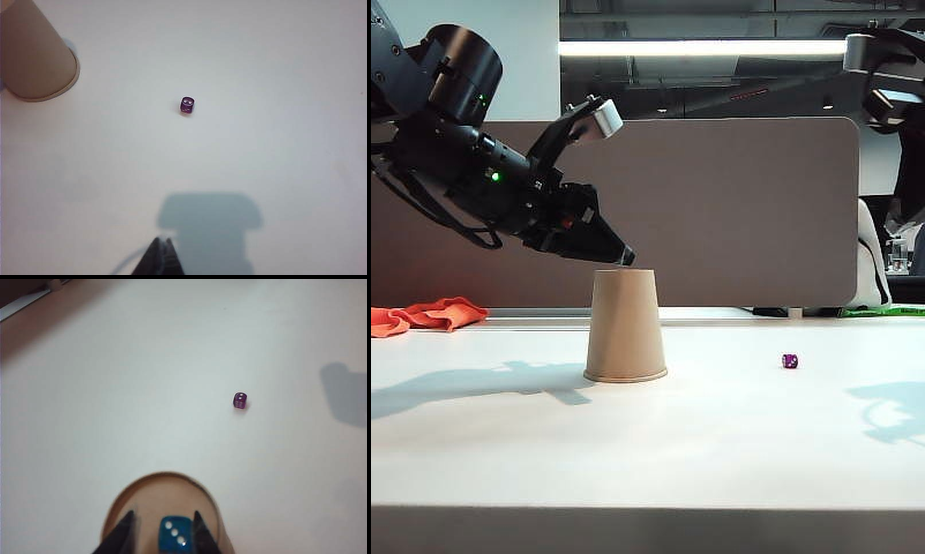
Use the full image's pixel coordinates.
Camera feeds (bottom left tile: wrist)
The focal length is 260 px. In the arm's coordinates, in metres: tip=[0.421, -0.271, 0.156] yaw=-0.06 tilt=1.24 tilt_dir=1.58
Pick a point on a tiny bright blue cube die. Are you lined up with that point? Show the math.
Tiny bright blue cube die: at (175, 535)
Spot straight below the gripper: (171, 533)
Gap right in the image ≈ 0.002 m
Gap up in the image ≈ -0.001 m
Image right, in the arm's axes = (cos(yaw), sin(yaw)) = (cos(-0.06), sin(-0.06)) = (0.998, -0.060)
Image up, in the arm's axes = (-sin(yaw), cos(yaw)) = (0.060, 0.998)
Move = gap right · image right + gap up · image up = 0.002 · (0.998, -0.060) + (-0.001) · (0.060, 0.998) = (0.002, -0.001) m
Target = tip + move = (0.421, -0.271) + (0.002, -0.001) = (0.423, -0.272) m
Length of the move = √(0.002² + (-0.001)²) = 0.002 m
Lined up (within 0.02 m)? 0.002 < 0.02, so yes
